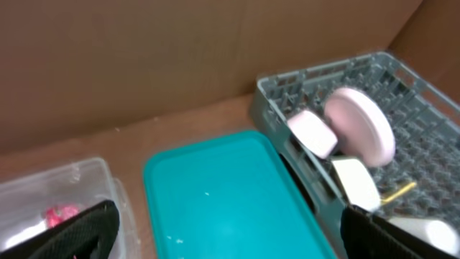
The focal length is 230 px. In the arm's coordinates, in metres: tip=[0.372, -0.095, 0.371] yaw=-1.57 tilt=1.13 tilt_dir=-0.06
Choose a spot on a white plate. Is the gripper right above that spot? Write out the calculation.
White plate: at (360, 124)
Going straight down, the gripper lands: below the picture
Offset right in the picture ≈ 0.286 m
Offset up in the picture ≈ 0.262 m
Picture right, in the arm's axes = (cos(yaw), sin(yaw)) = (cos(-1.57), sin(-1.57)) = (0.001, -1.000)
Picture up, in the arm's axes = (-sin(yaw), cos(yaw)) = (1.000, 0.001)
Move = offset right × picture right + offset up × picture up = 0.286 × (0.001, -1.000) + 0.262 × (1.000, 0.001) = (0.262, -0.286) m
Goal = tip + move = (0.372, -0.095) + (0.262, -0.286) = (0.634, -0.381) m
Length of the move = √(0.262² + (-0.286)²) = 0.388 m
Lined up (within 0.02 m)? 0.388 ≥ 0.02, so no
